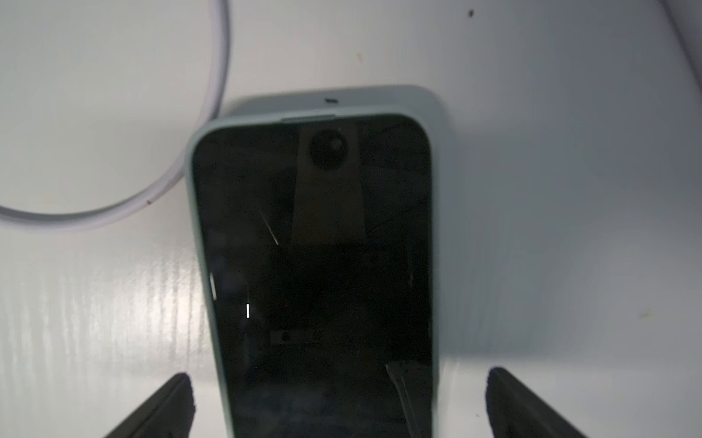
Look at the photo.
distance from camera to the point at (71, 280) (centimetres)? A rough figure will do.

Somewhere near 10 centimetres.

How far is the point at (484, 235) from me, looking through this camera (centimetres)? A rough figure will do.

Approximately 11 centimetres.

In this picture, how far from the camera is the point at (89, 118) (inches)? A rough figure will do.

I'd say 3 inches.

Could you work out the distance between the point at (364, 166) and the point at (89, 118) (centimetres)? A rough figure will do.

About 9 centimetres, straight-line.

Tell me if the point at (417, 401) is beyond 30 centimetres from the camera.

no

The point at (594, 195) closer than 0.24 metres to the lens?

yes

